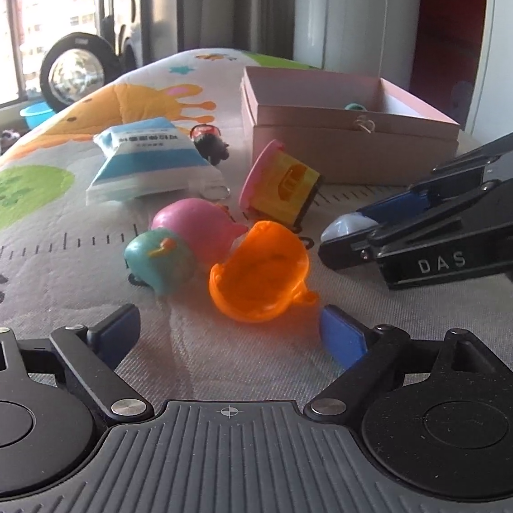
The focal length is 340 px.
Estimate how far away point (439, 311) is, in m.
0.170
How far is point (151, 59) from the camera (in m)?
1.103
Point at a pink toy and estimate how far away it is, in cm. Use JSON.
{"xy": [194, 226], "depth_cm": 18.6}
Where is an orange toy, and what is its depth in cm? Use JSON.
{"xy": [259, 275], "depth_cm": 16.6}
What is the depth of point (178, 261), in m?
0.174
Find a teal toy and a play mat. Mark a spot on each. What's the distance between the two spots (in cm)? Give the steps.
Teal toy: at (160, 260), depth ≈ 17.1 cm
Play mat: at (24, 272), depth ≈ 18.4 cm
Offset in the image plane ≈ 9.4 cm
Depth offset = 18.4 − 17.1 = 1.3 cm
Straight-line distance = √(offset in the image plane² + depth offset²) = √(9.4² + 1.3²) = 9.5 cm
